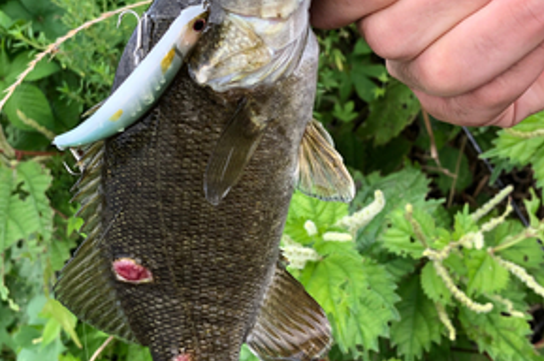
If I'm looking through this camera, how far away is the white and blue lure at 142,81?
It's about 23.9 cm away.
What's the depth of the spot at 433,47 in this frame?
Looks like 30.1 cm.
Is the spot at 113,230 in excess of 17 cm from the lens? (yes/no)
yes
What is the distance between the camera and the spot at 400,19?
Close to 29.6 cm.
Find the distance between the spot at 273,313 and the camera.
About 31.9 cm.
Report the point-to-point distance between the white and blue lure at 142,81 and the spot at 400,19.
About 11.8 cm, straight-line.
